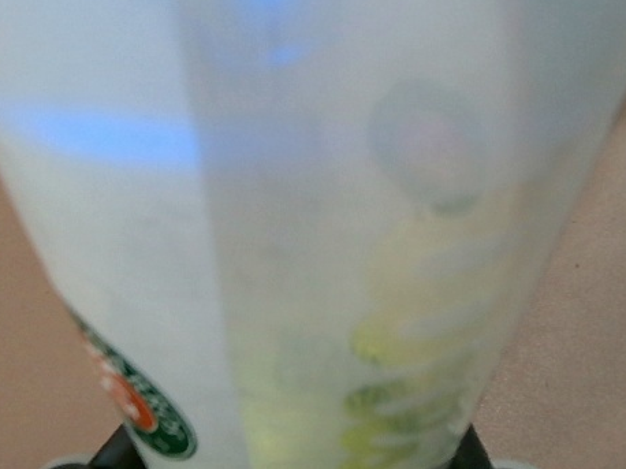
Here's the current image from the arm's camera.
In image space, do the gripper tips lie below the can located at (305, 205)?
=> yes
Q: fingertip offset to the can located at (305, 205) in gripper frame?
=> 0.3 in to the right, 3.0 in up, 3.9 in back
